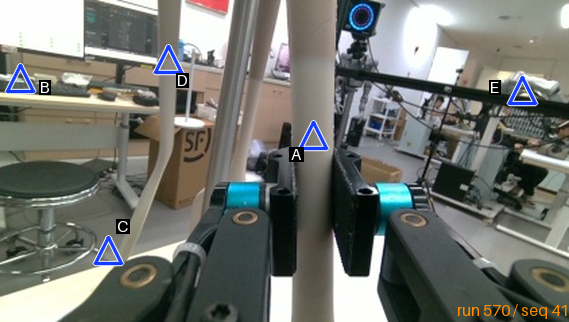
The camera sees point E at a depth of 214.9 centimeters.
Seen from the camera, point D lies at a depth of 20.7 centimeters.
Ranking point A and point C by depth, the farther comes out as point C.
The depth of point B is 132.6 centimeters.
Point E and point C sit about 285.9 centimeters from each other.
